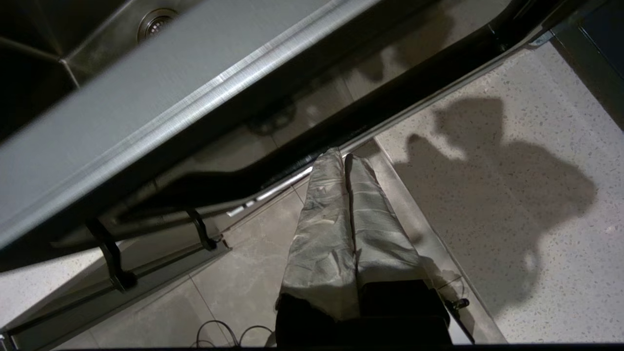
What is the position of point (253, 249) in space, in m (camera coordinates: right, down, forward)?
(-0.229, 0.280, 1.258)

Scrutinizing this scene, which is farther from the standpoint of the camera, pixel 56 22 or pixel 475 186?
pixel 56 22

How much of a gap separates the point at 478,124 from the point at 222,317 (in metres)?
1.285

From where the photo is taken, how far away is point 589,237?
0.315 metres

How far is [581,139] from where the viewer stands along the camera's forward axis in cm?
31.1

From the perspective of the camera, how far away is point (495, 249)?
1.098 ft

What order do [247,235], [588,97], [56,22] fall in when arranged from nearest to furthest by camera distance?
[588,97]
[56,22]
[247,235]

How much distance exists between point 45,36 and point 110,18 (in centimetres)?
12.2

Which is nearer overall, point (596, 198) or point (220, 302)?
point (596, 198)

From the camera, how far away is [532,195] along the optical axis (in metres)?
0.323

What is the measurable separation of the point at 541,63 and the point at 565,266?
8.22 inches

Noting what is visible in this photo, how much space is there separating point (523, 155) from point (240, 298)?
1.198m

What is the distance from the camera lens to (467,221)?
1.109 feet

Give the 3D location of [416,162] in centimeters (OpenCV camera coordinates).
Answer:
(11.4, -1.9, 34.5)

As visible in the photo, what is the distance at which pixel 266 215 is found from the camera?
123.6 cm

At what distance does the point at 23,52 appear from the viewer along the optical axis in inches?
23.51

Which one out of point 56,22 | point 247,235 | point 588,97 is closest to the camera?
point 588,97

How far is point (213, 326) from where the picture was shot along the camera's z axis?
1.322 meters

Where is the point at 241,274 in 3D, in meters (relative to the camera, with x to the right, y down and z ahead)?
(-0.284, 0.385, 1.277)

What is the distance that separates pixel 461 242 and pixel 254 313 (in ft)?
3.644

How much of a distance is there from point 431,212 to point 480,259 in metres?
0.072

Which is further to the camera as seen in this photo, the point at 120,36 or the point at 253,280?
the point at 253,280

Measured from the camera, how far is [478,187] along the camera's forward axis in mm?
333
